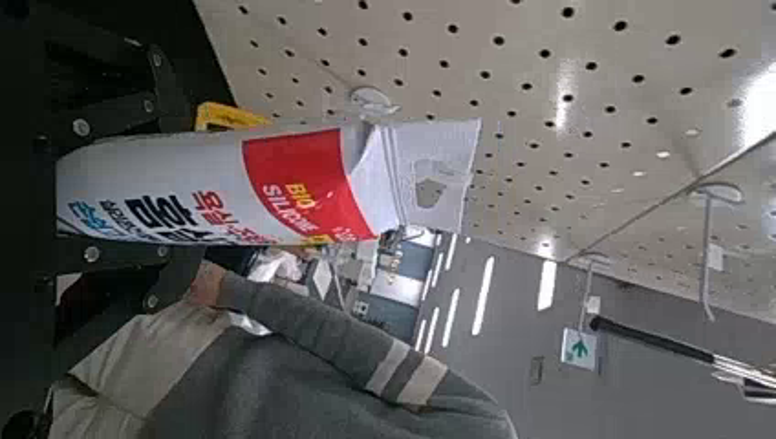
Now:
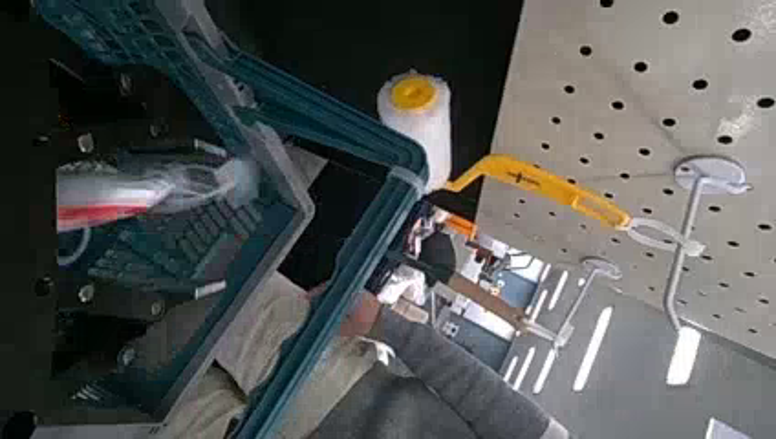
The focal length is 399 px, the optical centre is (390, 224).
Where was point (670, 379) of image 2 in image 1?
[540, 306]
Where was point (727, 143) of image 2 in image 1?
[364, 75]
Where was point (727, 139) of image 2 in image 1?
[362, 73]
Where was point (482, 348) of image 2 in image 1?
[396, 320]
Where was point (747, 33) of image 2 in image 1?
out of view
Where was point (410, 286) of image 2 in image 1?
[282, 264]
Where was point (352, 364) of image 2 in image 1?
[201, 332]
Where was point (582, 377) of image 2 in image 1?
[478, 323]
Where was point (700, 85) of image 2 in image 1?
[324, 32]
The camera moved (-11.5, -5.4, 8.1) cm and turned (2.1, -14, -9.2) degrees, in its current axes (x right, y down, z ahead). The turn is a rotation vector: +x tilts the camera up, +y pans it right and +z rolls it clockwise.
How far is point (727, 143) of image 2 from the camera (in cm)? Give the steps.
Same point in image 1: (364, 75)
Lens distortion: small
Corrected for the turn = (364, 75) rotated by (-2.1, 14, 9.2) degrees = (485, 94)
Disparity in x = 485 - 727 = -242 px
Pixels from centre = 485 - 390 = 95 px
Depth = (focal length × move right - pixels from centre × move ahead) / disparity = (399 × (-11.5) - 95 × 8.1) / (-242) = (-4588.5 - 769.5) / (-242) = -5358 / (-242) = 22.1 cm
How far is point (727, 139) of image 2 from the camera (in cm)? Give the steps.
Same point in image 1: (362, 73)
Lens distortion: small
Corrected for the turn = (362, 73) rotated by (-2.1, 14, 9.2) degrees = (483, 92)
Disparity in x = 483 - 727 = -244 px
Pixels from centre = 483 - 390 = 93 px
Depth = (focal length × move right - pixels from centre × move ahead) / disparity = (399 × (-11.5) - 93 × 8.1) / (-244) = (-4588.5 - 753.3) / (-244) = -5341.8 / (-244) = 21.9 cm
